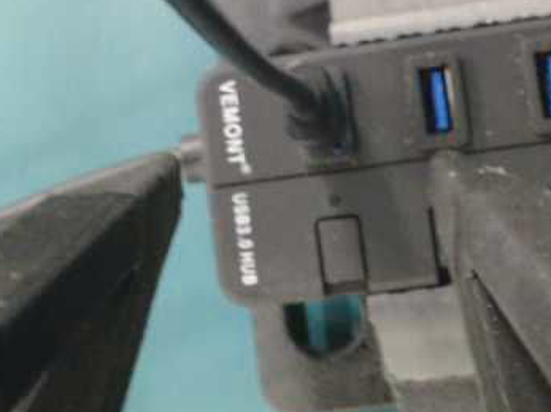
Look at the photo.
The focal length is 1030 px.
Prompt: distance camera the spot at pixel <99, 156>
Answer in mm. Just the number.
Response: 253

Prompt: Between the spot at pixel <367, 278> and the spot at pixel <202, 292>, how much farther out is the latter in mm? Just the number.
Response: 62

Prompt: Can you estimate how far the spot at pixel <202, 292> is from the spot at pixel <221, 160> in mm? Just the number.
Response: 66

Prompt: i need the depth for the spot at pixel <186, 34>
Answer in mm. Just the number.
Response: 250

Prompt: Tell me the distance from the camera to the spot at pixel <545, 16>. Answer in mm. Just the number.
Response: 185

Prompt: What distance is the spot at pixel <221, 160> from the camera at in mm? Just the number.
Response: 190

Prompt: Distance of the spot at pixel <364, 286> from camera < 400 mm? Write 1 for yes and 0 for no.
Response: 1

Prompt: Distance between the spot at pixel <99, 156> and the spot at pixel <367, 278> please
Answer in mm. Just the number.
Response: 93

